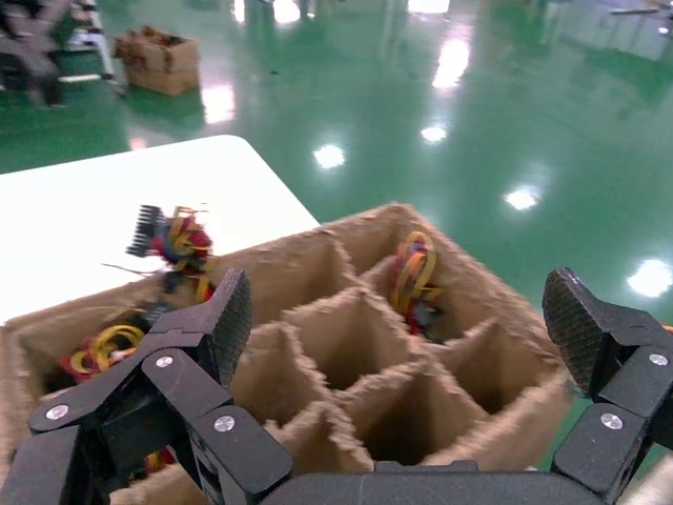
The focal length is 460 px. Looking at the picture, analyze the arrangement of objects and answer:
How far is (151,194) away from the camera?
965 millimetres

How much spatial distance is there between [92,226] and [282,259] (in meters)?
0.57

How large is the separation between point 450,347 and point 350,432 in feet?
0.41

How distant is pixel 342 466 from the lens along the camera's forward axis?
35.1cm

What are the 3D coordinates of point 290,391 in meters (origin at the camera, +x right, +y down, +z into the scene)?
(-0.042, 0.131, 0.434)

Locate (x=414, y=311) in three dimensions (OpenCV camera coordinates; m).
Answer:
(0.083, 0.062, 0.476)

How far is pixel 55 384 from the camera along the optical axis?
398 mm

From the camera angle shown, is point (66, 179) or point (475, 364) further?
point (66, 179)

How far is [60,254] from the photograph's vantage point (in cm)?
82.0

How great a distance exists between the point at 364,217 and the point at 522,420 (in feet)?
0.85

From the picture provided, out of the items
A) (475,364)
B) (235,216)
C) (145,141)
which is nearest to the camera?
(475,364)

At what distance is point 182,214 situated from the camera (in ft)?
1.27

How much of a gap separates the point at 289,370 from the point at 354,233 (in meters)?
0.17

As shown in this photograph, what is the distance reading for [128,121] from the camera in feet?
8.78

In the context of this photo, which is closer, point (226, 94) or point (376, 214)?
point (376, 214)

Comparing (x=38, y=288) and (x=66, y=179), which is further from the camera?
(x=66, y=179)

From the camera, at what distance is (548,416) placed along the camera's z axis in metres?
0.35

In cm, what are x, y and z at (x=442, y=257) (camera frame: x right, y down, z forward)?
(11.2, 0.5, 47.6)

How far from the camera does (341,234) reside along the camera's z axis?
0.49 m

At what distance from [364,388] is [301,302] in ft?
0.56

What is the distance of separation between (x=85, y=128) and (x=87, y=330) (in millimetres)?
2582

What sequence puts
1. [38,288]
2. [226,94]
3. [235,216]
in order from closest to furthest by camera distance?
[38,288], [235,216], [226,94]

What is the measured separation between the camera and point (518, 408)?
1.074 feet
